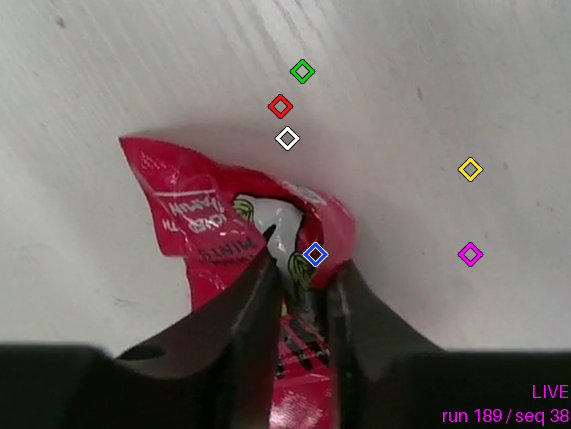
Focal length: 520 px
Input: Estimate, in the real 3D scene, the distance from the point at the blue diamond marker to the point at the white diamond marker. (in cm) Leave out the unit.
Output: 3.2
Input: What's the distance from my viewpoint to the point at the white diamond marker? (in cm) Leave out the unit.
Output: 13.8
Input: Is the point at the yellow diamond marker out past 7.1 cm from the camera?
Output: yes
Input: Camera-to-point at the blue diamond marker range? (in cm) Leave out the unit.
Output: 12.8
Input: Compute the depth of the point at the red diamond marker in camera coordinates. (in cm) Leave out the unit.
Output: 13.4
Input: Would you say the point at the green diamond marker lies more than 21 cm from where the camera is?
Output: no
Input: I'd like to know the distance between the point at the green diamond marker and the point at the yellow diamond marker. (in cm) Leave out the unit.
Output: 4.9
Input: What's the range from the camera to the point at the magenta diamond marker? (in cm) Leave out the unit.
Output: 14.5
